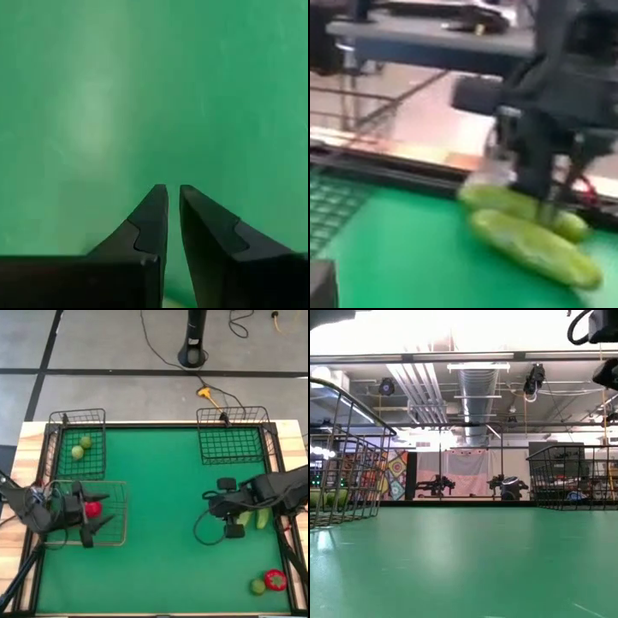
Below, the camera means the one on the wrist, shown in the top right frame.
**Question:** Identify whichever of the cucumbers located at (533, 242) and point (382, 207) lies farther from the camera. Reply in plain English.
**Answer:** Checking the cucumbers located at (533, 242) against point (382, 207), the farther from the camera turns out to be point (382, 207).

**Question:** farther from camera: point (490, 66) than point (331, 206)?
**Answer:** yes

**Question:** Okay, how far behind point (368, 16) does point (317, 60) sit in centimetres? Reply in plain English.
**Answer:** Measured from the camera, point (317, 60) sits behind point (368, 16) by 333.0 centimeters.

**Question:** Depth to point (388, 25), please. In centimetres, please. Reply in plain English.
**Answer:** Point (388, 25) has a depth from the camera of 115.9 centimeters.

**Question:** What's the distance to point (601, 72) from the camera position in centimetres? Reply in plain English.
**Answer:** Point (601, 72) lies at roughly 43.1 centimeters from the camera.

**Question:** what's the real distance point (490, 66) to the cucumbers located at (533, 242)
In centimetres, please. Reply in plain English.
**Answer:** The distance from point (490, 66) to the cucumbers located at (533, 242) is 53.5 centimeters.

